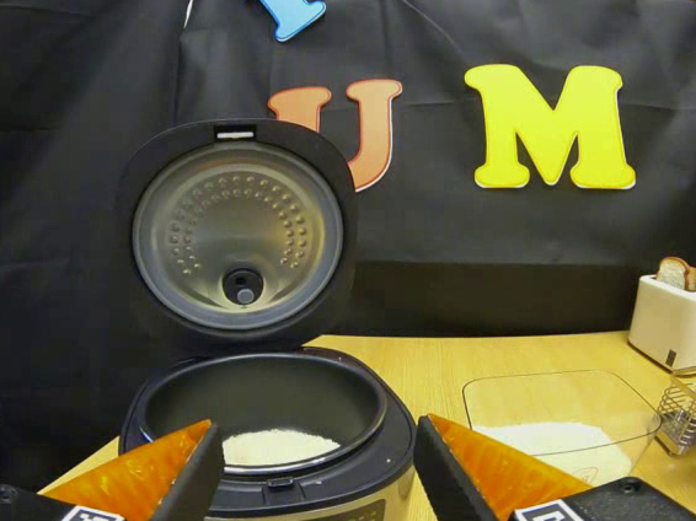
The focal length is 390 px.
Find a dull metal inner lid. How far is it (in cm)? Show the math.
Position in the image: (235, 232)
Opposite edges: (132, 235), (342, 235)
Size in the image = 342 − 132 = 210 px
Physical size ≈ 19.3 cm
Depth = focal length × physical size ÷ size in the image = 390 × 19.3 ÷ 210 = 35.8 cm
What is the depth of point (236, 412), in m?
0.35
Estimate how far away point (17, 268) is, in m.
0.68
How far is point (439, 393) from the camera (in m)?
0.53
